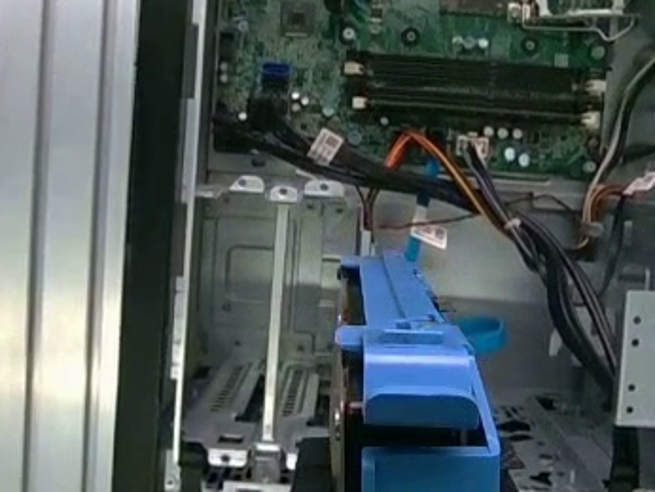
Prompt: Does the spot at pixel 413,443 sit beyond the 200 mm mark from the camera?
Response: No

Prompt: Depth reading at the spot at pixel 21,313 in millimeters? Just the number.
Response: 504

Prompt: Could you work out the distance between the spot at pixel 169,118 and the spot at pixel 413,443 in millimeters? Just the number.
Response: 226

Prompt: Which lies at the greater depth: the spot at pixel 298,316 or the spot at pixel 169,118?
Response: spot at pixel 298,316

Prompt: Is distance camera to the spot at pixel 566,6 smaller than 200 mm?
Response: No

